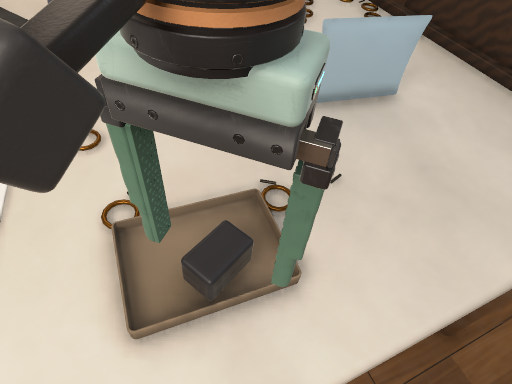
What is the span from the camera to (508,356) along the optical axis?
115.4cm

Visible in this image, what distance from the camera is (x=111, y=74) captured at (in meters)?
0.126

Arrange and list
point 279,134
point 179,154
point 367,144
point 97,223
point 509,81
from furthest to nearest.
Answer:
point 509,81 > point 367,144 > point 179,154 > point 97,223 > point 279,134

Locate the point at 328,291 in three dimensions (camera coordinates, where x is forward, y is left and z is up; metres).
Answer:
(0.452, -0.098, -0.134)

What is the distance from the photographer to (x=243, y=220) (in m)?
0.512

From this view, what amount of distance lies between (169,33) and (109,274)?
413 mm

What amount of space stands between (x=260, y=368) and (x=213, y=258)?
13.6cm

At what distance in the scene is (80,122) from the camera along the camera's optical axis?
0.065 meters

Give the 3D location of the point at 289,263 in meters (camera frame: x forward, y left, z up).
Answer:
(0.194, -0.019, -0.041)

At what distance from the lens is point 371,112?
0.738 m

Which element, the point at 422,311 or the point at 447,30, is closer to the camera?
the point at 422,311

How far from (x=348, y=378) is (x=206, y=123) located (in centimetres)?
37.8

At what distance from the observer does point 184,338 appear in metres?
0.396

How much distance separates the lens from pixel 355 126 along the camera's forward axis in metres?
0.699

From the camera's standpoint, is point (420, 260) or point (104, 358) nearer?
point (104, 358)

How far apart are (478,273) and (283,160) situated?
1.640ft

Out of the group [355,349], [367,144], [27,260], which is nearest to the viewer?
[355,349]

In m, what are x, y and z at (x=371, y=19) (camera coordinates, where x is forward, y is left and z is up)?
(0.627, -0.216, 0.322)

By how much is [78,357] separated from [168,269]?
0.136 metres

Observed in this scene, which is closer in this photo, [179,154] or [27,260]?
[27,260]

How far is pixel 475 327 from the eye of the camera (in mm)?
1211

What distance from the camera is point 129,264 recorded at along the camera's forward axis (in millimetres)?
447

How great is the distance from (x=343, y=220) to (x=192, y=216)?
237mm
